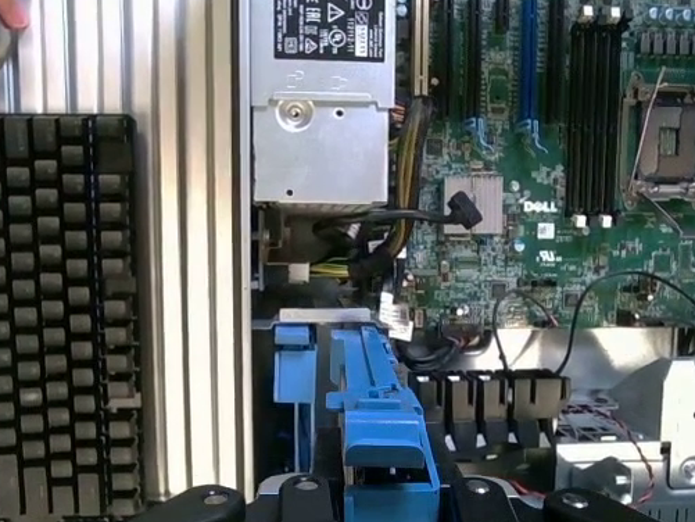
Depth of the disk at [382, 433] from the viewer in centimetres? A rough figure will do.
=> 12 cm.
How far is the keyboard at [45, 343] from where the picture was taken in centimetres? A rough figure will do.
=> 37 cm.
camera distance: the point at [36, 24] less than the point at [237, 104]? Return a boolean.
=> False
